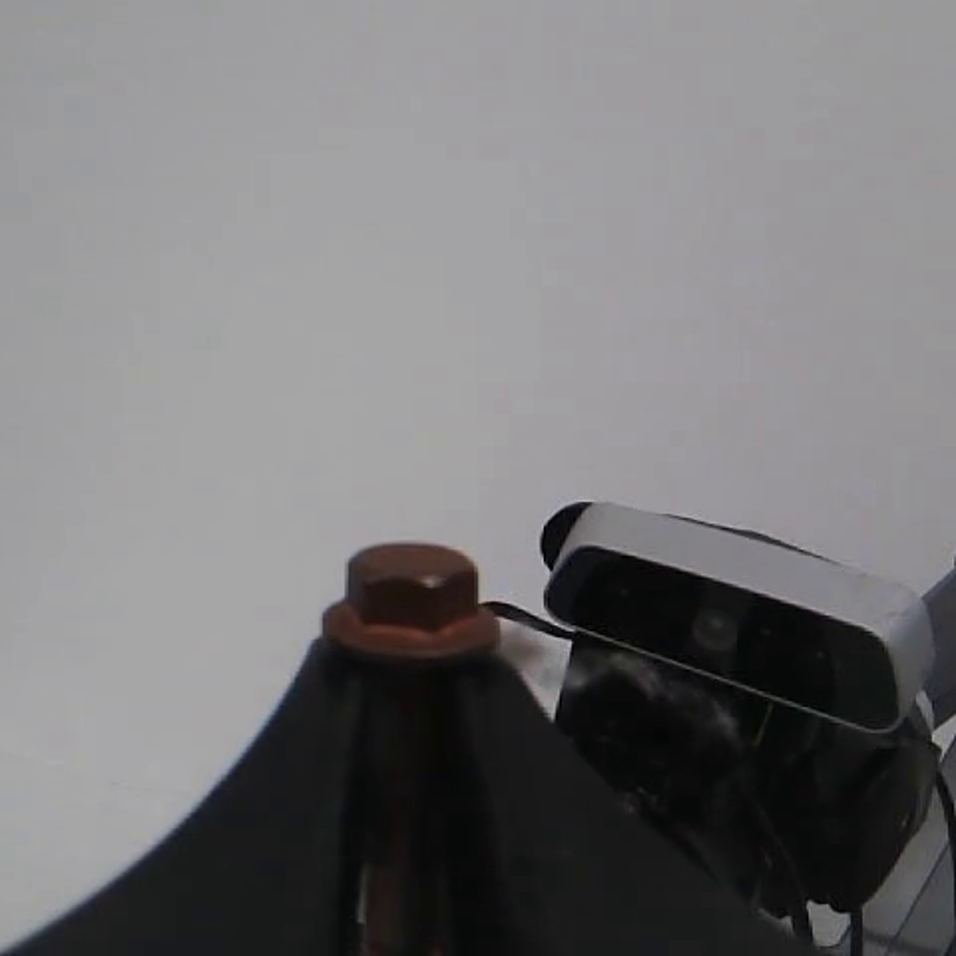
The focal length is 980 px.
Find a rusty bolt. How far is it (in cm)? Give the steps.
Location: (411, 606)
Endpoints: (341, 601), (477, 601)
Size in pixels = 477 - 341 = 136 px
Real size: about 1.5 cm
Depth = focal length * real size / size in pixels = 980 * 1.5 / 136 = 10.8 cm
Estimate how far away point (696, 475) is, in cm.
59.8
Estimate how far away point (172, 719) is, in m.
0.73
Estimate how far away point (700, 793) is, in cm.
21.0
